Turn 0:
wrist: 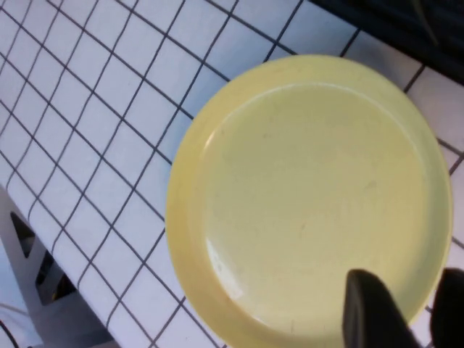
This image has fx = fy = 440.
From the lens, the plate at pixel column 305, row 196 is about 30.8 centimeters away.
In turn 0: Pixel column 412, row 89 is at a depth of 27.9 centimeters.
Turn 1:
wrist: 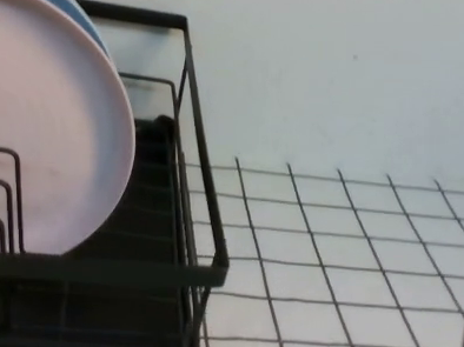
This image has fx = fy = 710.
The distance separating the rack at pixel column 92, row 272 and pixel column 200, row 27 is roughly 28.1 centimeters.
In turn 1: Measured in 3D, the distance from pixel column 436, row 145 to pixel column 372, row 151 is 5.6 centimeters.
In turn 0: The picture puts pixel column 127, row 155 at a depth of 40.0 centimeters.
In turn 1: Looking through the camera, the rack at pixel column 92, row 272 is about 28.0 centimeters away.
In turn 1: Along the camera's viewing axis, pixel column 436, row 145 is 61.9 centimeters out.
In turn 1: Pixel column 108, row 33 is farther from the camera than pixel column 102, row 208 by 9.4 centimeters.
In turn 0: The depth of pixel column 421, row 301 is 26.1 centimeters.
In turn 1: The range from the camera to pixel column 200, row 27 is 51.9 centimeters.
